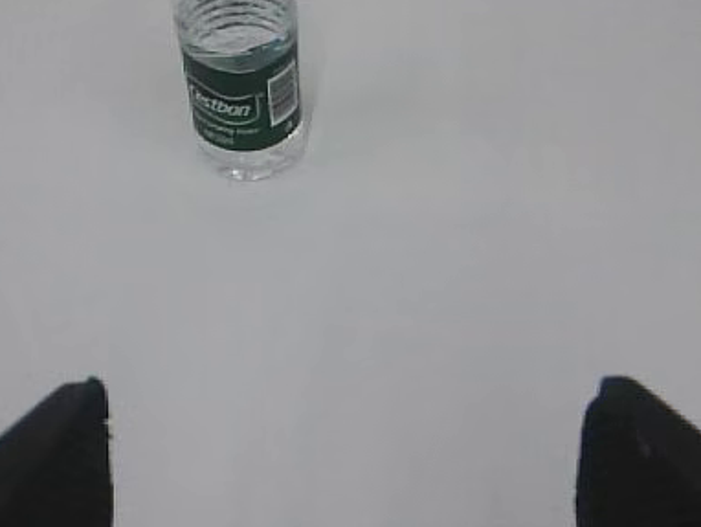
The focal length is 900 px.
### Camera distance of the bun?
Not in this picture.

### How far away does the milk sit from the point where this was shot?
Can't see any milk.

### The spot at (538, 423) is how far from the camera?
Roughly 38.9 cm.

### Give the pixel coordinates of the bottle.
(237, 13)

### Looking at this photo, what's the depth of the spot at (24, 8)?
Roughly 56.3 cm.

